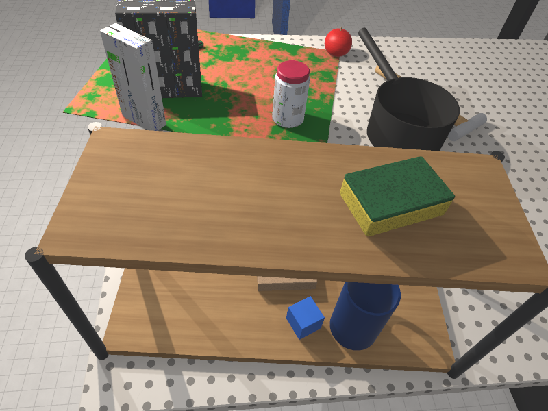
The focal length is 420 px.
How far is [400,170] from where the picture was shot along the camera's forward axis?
1.445 ft

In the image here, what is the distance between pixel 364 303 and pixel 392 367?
0.308 ft

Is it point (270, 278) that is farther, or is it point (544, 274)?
point (270, 278)

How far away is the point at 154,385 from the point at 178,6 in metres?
0.689

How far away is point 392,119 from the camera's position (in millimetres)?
814

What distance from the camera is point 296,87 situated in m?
0.826

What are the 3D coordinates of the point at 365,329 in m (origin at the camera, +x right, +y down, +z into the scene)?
(0.117, 0.159, 0.533)

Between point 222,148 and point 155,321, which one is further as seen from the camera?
point 155,321

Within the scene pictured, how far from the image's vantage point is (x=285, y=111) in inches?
34.36

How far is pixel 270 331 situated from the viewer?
1.963 feet

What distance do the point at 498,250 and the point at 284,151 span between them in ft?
0.828

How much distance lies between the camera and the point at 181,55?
874 millimetres

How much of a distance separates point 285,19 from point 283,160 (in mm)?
2350

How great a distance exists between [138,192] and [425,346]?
0.452 meters

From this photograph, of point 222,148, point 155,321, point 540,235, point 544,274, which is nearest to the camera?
point 544,274

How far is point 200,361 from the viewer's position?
58.0 centimetres

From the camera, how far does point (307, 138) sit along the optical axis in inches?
35.22

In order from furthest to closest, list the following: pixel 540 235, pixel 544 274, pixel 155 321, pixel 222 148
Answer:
pixel 540 235, pixel 155 321, pixel 222 148, pixel 544 274

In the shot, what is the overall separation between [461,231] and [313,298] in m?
0.270

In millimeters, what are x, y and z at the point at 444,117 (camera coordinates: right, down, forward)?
(370, -191, 902)

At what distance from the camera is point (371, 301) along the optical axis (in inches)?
23.63

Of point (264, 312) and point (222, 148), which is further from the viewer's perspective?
point (264, 312)

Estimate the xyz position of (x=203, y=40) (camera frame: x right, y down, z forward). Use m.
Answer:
(-0.191, -0.444, 1.120)
